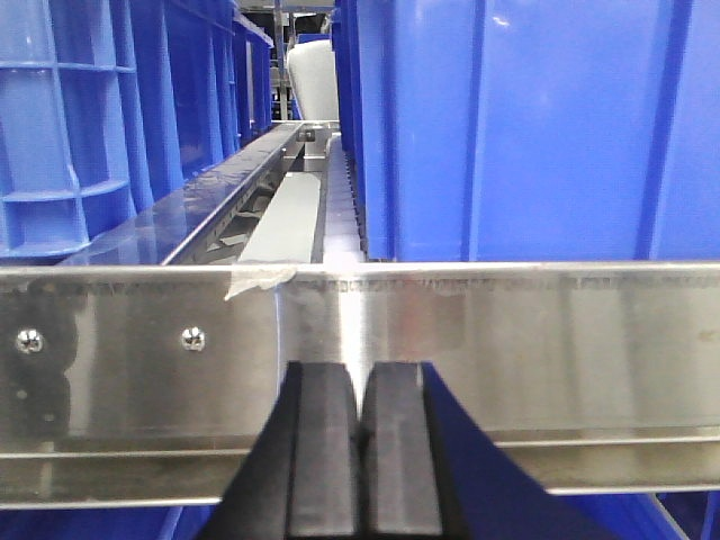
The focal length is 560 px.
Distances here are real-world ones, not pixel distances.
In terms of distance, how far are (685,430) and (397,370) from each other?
18.2 cm

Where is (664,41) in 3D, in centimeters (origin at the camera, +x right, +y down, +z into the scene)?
(10.7, -7.4, 19.7)

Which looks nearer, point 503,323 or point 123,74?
point 503,323

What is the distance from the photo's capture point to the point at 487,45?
19.4 centimetres

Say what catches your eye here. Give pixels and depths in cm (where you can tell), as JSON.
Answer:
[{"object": "beam", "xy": [506, 338], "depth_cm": 19.9}, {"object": "grey rail", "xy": [287, 219]}]

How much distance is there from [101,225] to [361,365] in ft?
0.478

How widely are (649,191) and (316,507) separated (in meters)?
0.192

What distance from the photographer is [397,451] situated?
0.280 ft

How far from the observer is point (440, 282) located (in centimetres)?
18.5

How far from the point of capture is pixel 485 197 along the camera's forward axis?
8.53 inches

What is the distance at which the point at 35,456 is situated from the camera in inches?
8.89

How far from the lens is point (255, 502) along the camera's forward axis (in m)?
0.073

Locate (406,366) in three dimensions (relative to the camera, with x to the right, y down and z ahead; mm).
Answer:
(9, 22, 106)

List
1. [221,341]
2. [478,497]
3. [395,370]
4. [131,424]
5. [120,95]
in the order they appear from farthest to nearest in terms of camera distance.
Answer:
[120,95]
[131,424]
[221,341]
[395,370]
[478,497]

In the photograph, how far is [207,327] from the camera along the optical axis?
190 mm

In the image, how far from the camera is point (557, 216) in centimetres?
22.0

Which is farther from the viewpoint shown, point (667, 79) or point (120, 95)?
point (120, 95)
